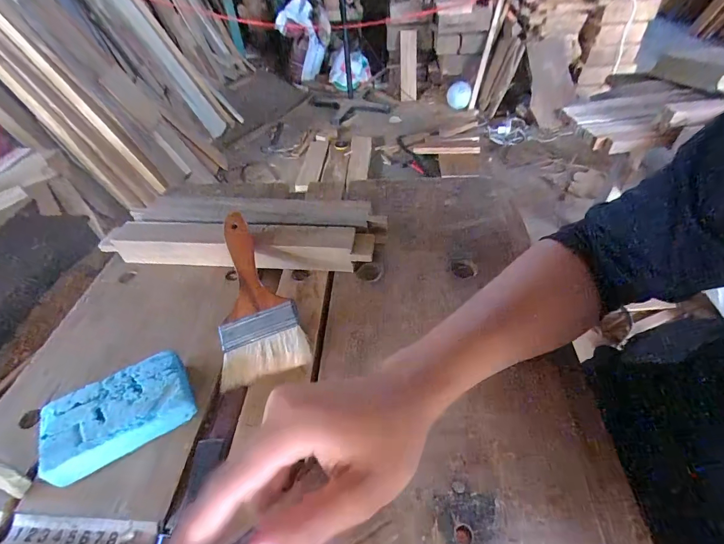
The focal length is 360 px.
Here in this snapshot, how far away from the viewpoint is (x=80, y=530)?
0.832 ft

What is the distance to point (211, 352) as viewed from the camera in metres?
0.333

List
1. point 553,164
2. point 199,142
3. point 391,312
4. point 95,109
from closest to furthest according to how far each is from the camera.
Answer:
1. point 391,312
2. point 95,109
3. point 553,164
4. point 199,142

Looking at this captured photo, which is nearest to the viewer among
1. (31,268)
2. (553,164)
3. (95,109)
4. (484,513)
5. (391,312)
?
(484,513)

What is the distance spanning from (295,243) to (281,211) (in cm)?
6.2

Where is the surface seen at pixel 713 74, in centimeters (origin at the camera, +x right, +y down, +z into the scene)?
(127.1, -71.4, 131.9)

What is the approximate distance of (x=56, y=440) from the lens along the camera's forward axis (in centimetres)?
26.4

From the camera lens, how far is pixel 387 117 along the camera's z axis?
2640 millimetres

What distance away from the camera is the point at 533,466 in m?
0.254

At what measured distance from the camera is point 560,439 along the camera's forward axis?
10.33 inches

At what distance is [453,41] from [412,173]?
0.972 metres

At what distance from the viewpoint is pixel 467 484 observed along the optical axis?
251 mm

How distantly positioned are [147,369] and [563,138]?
2812mm

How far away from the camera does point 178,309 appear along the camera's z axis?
1.270ft

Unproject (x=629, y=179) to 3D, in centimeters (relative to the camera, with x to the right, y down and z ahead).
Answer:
(104.4, -36.3, 142.5)

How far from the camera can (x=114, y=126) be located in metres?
1.934

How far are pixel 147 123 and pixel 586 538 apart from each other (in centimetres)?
250.7

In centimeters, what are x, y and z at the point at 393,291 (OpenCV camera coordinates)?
(3.4, 2.0, 38.4)

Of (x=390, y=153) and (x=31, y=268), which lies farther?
(x=390, y=153)

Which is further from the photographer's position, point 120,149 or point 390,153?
point 390,153

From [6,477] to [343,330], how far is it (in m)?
0.263

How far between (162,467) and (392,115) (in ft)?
8.997
